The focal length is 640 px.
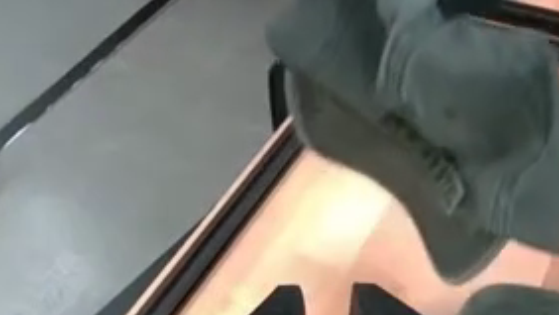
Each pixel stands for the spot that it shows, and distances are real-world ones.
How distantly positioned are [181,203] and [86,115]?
0.51 metres

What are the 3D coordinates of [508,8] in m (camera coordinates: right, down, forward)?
(0.261, -0.169, 0.748)

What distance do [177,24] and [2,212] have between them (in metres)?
0.94

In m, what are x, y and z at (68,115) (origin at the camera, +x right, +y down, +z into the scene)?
(-0.658, -0.128, 2.000)

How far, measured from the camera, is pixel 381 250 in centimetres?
53.3

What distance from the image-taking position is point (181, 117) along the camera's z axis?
195.7 cm

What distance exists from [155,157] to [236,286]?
4.497 ft

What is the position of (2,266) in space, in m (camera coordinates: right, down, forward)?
(-0.702, 0.277, 1.597)

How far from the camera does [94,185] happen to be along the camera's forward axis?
1.78 m

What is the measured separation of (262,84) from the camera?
6.711 feet

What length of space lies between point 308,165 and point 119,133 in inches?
55.57

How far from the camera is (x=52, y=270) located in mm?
1578

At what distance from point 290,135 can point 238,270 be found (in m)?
0.16

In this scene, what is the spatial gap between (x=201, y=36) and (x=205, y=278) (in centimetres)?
182.7

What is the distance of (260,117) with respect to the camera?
1929mm

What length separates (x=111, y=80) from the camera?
2118 mm

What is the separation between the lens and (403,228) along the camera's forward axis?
54.7 cm

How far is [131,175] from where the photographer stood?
1.80 m
